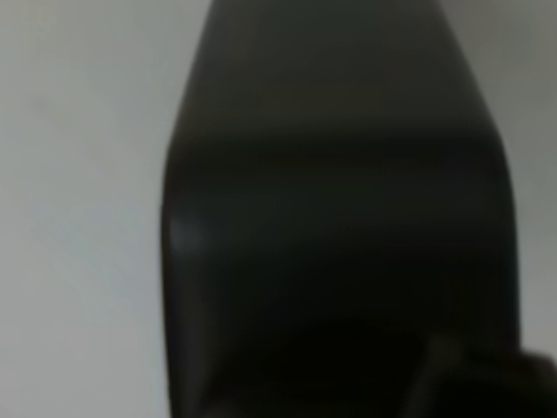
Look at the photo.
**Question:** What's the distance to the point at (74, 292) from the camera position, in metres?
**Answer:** 0.219 m.

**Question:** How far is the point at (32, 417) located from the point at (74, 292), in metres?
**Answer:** 0.030 m.

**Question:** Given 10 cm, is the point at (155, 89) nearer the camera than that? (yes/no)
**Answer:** No.

